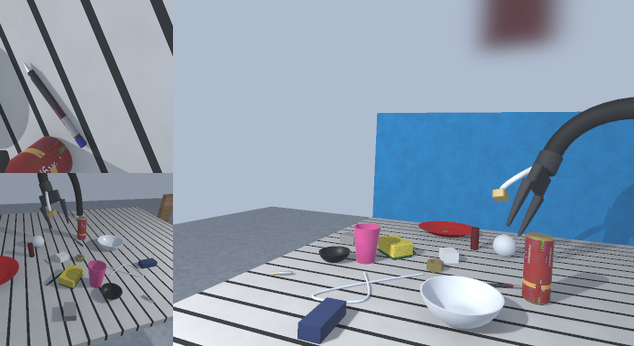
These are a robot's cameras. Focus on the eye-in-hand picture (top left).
Input: Give the depth of the point at (3, 80) relative to the camera. I need it in millimeters.
Output: 252 mm.
Input: Give the depth of the pen at (55, 106) relative to the camera. I need it in millimeters.
Output: 216 mm.
Input: Give the depth of the point at (88, 121) relative to the camera. I need it in millimeters.
Output: 211 mm.
Input: Give the depth of the point at (0, 74) relative to the camera. I need it in millimeters.
Output: 252 mm.
